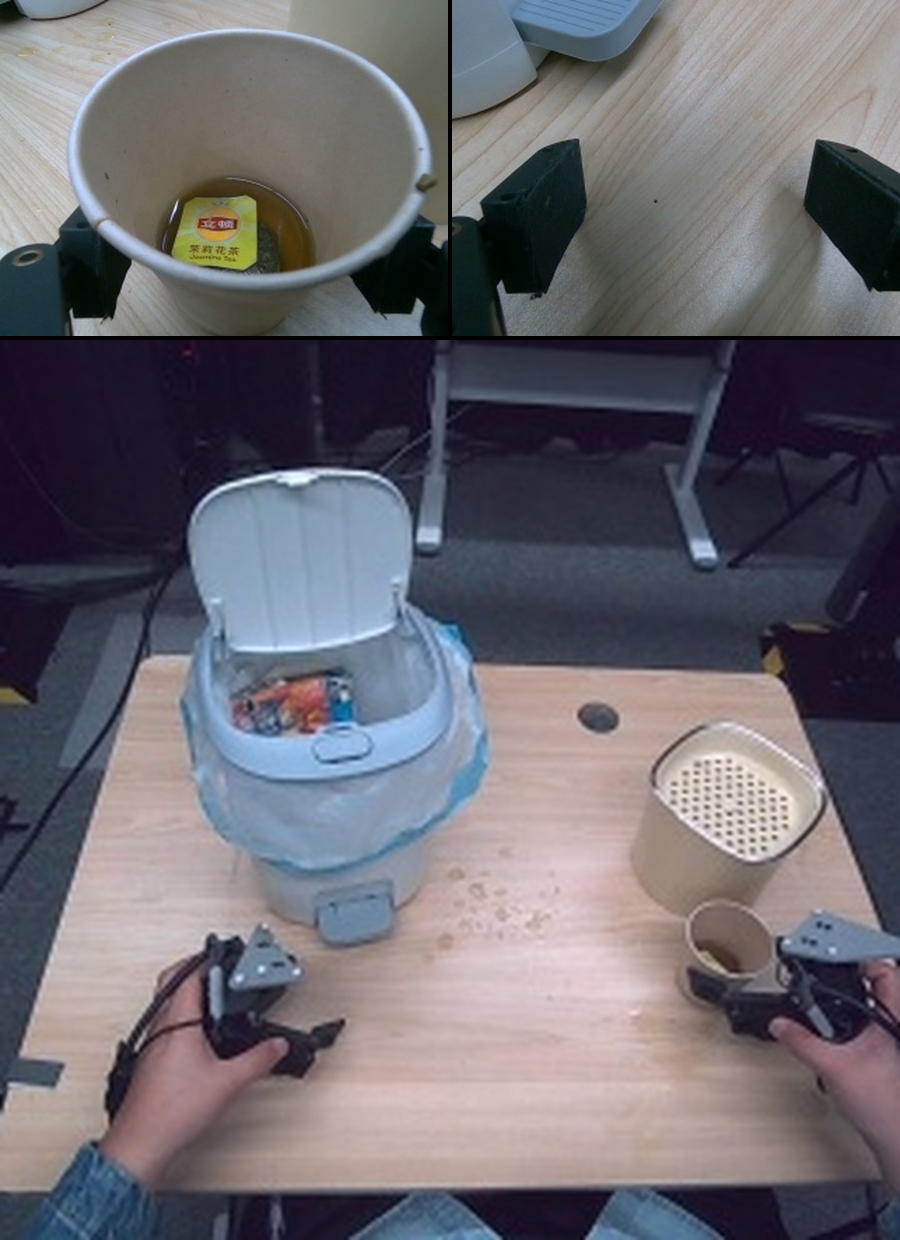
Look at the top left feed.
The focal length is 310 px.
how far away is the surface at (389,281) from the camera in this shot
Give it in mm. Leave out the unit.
68
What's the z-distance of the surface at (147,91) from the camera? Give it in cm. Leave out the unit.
7.9
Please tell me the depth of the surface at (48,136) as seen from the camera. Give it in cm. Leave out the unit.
18.1
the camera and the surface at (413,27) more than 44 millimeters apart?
Yep
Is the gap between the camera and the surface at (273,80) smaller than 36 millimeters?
Nope
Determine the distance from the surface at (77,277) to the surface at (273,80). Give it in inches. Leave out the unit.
2.8
